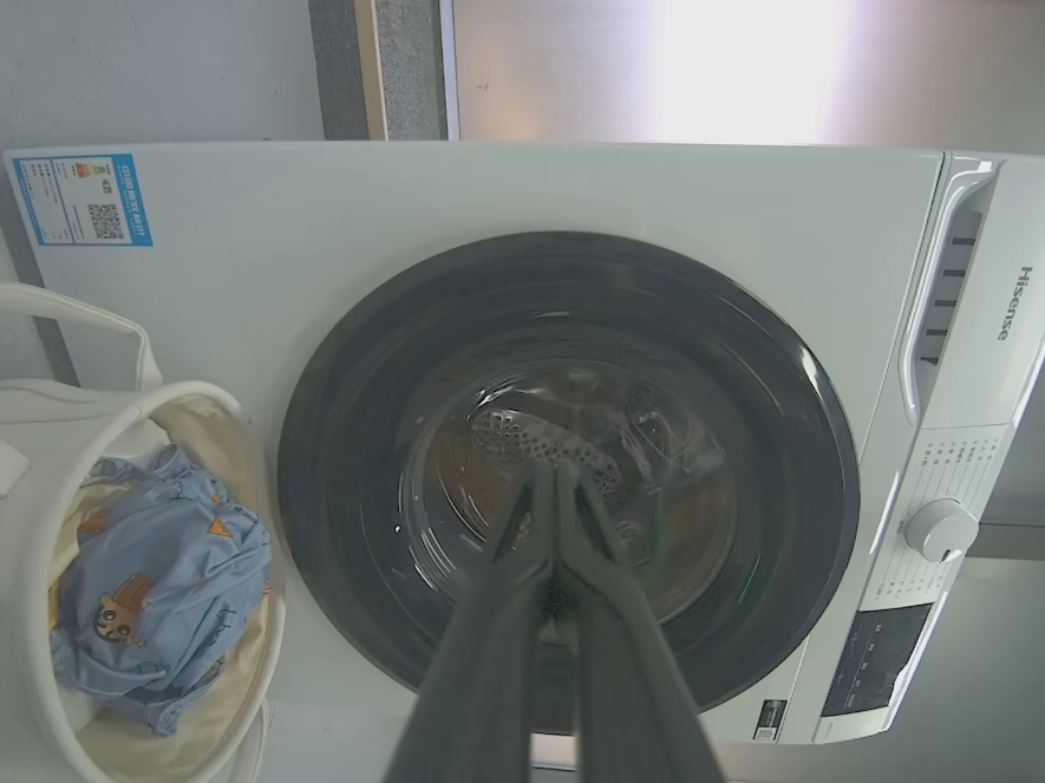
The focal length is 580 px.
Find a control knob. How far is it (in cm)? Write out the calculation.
Position in the image: (939, 529)
Edge pixels: (917, 511), (968, 551)
Size in pixels = √((968 − 917)² + (551 − 511)²) = 65 px
Physical size ≈ 5.3 cm
Distance from the camera = focal length × physical size ÷ size in pixels = 580 × 5.3 ÷ 65 = 47.3 cm
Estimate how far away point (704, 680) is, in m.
0.523
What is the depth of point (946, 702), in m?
1.475
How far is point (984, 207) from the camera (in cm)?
37.9
